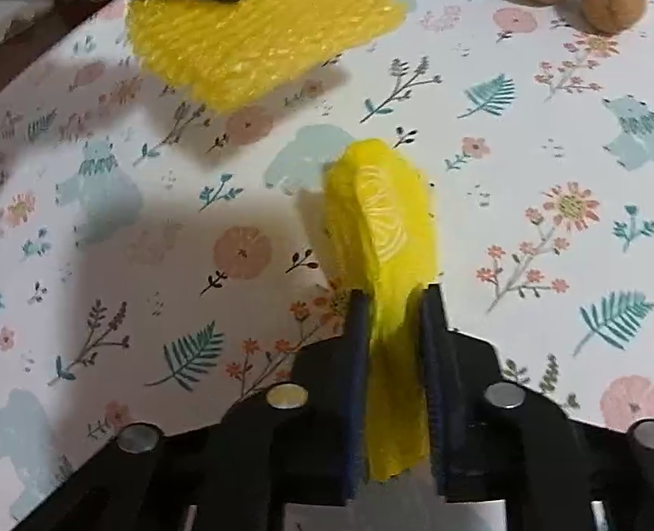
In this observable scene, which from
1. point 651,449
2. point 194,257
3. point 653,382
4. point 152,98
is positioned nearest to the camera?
point 651,449

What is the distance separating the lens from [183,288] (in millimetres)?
172

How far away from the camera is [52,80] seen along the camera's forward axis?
257 millimetres

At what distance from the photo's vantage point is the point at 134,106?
0.227 m

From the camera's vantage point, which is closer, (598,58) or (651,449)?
(651,449)

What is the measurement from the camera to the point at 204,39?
128 millimetres

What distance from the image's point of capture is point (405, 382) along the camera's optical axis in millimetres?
118

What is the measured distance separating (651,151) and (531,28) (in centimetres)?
8.7

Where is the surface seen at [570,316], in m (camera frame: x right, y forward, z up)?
(0.076, 0.140, -0.019)

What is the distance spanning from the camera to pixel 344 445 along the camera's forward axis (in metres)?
0.077

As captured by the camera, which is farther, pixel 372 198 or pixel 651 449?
pixel 372 198

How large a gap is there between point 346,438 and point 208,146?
0.157m

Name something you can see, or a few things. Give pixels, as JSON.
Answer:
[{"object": "crumpled yellow foam-net sleeve", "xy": [387, 226]}]

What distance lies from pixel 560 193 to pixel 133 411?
0.551 ft

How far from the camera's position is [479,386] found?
8.6cm

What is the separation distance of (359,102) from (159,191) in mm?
93

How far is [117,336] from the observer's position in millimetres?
168

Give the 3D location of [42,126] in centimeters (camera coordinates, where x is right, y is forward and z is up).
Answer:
(-16.6, 23.8, 7.0)
